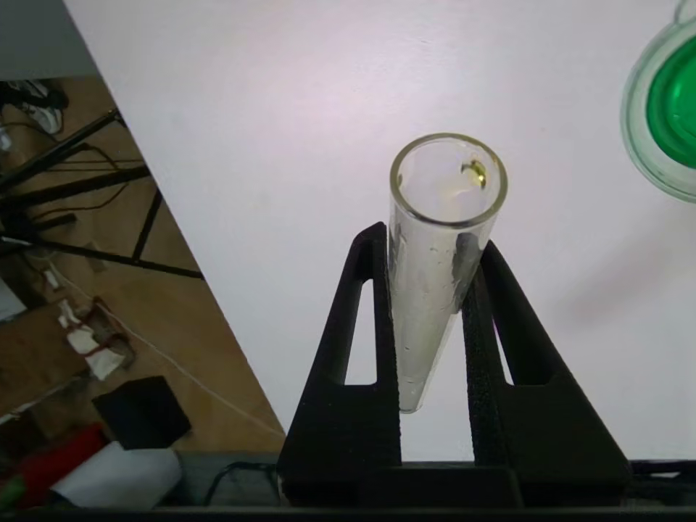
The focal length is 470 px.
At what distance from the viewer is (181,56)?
388 millimetres

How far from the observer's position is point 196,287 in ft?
5.821

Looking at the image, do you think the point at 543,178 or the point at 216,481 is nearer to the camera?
the point at 543,178

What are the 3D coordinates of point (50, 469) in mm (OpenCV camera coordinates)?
(-1329, 935, 2191)

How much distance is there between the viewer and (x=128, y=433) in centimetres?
215.8

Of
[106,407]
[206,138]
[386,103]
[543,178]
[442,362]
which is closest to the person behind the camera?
[543,178]

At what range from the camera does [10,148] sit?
6.969 feet

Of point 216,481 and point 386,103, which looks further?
point 216,481

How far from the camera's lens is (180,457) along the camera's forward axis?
2307 mm

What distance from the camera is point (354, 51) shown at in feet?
1.018

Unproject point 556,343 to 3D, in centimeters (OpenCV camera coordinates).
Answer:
(14.2, 5.6, 30.8)

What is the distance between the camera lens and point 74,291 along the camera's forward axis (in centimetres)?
225.8

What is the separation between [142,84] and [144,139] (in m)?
0.050

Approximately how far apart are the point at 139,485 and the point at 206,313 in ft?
3.176

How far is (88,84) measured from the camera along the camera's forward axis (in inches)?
66.67

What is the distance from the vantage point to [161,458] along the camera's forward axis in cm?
226.5

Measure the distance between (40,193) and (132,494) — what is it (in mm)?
1460

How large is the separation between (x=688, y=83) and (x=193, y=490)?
8.601 ft

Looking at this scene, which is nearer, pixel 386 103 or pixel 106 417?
pixel 386 103

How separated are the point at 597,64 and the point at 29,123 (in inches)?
90.13

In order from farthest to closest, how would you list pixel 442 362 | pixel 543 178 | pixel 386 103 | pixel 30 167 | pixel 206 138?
pixel 30 167 > pixel 206 138 > pixel 442 362 > pixel 386 103 > pixel 543 178

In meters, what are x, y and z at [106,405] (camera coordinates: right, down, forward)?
(-1.066, 0.643, 2.155)

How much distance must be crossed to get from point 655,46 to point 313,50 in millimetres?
212
